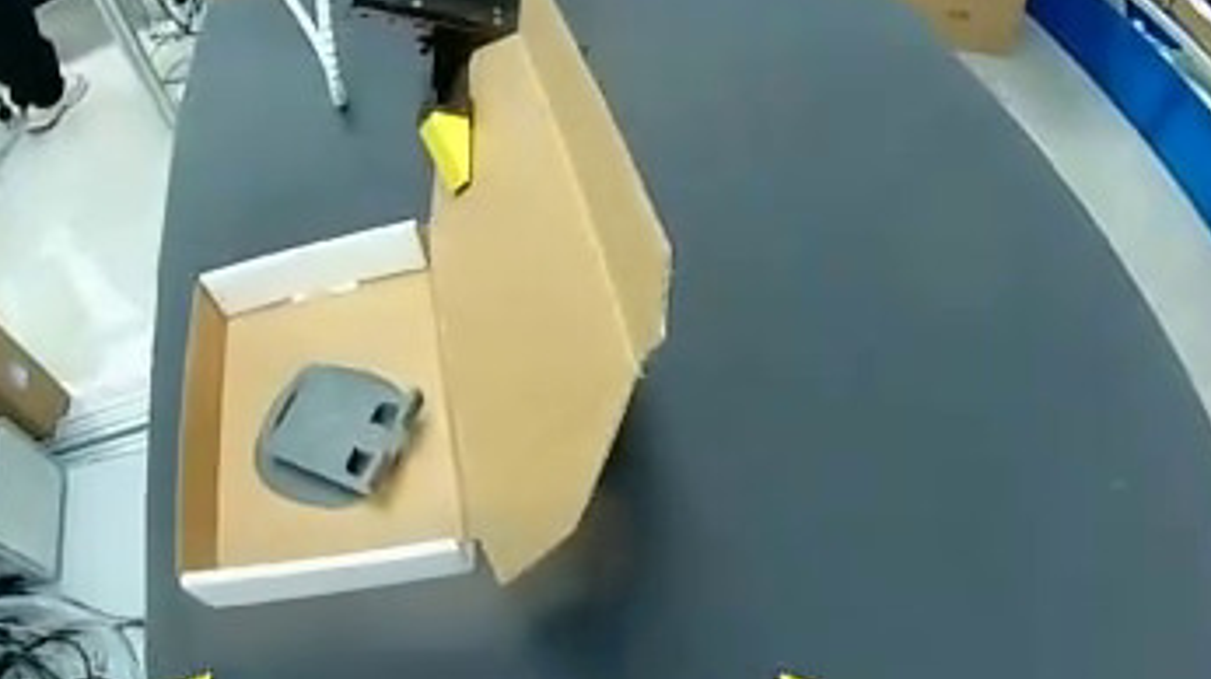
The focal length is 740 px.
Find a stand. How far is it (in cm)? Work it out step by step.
Location: (337, 428)
Edges: (305, 502), (366, 368)
Apparent span = √((366 − 305)² + (502 − 368)²) = 147 px
Physical span ≈ 8.0 cm
Distance from the camera = focal length × physical span ÷ apparent span = 740 × 8.0 ÷ 147 = 40.3 cm
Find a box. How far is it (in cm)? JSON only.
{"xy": [323, 568], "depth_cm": 33.3}
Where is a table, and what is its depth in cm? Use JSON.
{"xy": [950, 299], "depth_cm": 40.0}
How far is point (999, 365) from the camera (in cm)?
37.5
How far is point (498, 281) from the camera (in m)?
0.313
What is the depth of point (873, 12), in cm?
55.4
